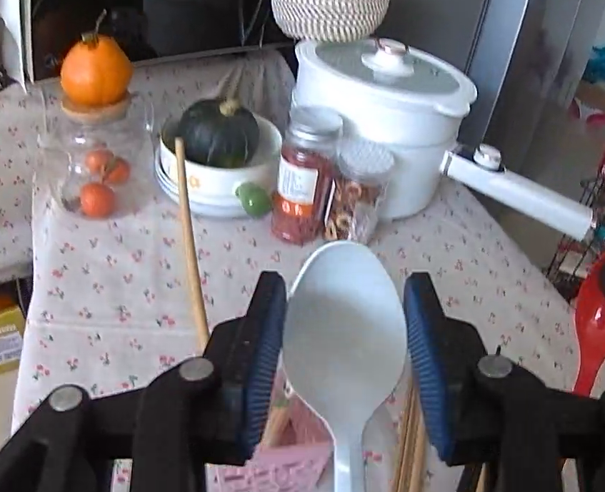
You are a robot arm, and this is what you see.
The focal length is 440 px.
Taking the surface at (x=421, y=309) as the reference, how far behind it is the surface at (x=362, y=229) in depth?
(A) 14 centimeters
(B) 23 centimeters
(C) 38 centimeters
(C)
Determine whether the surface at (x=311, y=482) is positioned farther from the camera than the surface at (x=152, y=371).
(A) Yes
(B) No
(B)
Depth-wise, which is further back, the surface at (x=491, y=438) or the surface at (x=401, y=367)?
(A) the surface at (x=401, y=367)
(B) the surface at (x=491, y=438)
(A)
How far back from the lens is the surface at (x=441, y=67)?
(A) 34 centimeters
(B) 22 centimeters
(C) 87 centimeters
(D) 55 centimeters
(D)
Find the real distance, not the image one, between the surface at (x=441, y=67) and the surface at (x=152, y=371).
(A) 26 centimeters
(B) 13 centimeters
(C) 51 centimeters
(C)
